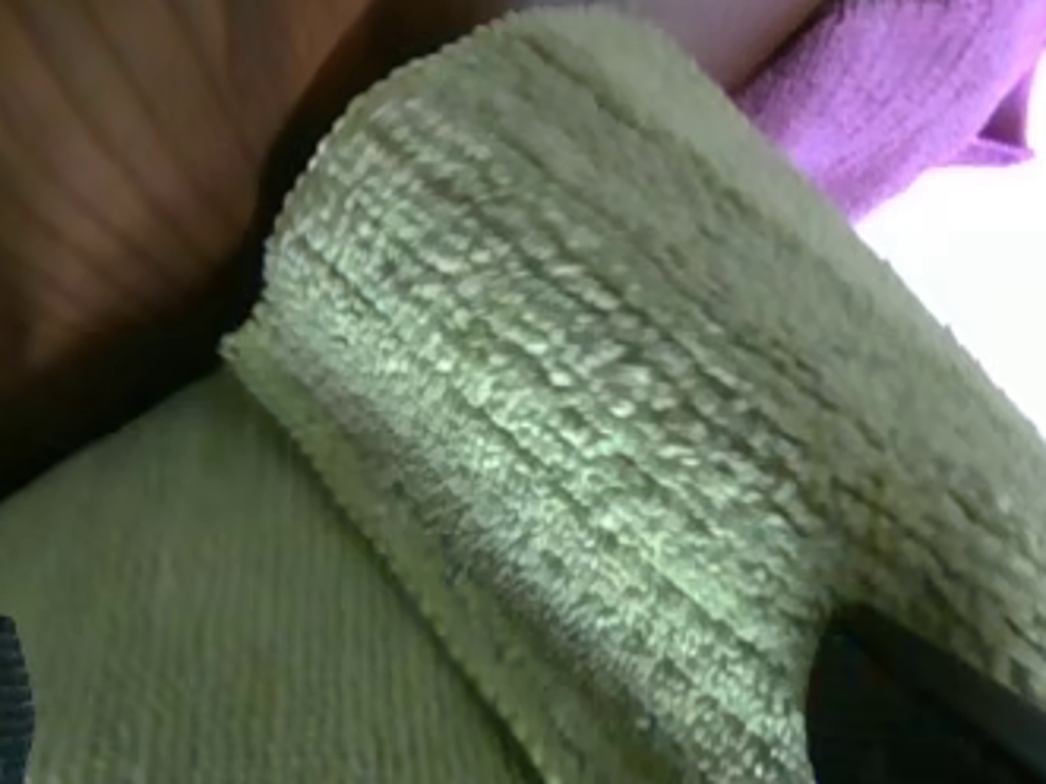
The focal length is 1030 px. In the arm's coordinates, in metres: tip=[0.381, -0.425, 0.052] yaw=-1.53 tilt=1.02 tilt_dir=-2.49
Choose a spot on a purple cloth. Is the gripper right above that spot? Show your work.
Purple cloth: at (892, 93)
Spot straight below the gripper: (25, 240)
Gap right in the image ≈ 0.228 m
Gap up in the image ≈ -0.178 m, after correcting for the viewing angle (in raw pixels, the point is above the landing spot)
Image right, in the arm's axes = (cos(yaw), sin(yaw)) = (cos(-1.53), sin(-1.53)) = (0.041, -0.999)
Image up, in the arm's axes = (-sin(yaw), cos(yaw)) = (0.999, 0.041)
Move = gap right × image right + gap up × image up = 0.228 × (0.041, -0.999) + (-0.178) × (0.999, 0.041) = (-0.168, -0.235) m
Goal = tip + move = (0.381, -0.425) + (-0.168, -0.235) = (0.213, -0.660) m
Distance to move = √((-0.168)² + (-0.235)²) = 0.289 m
Lined up (within 0.02 m)? 0.289 ≥ 0.02, so no
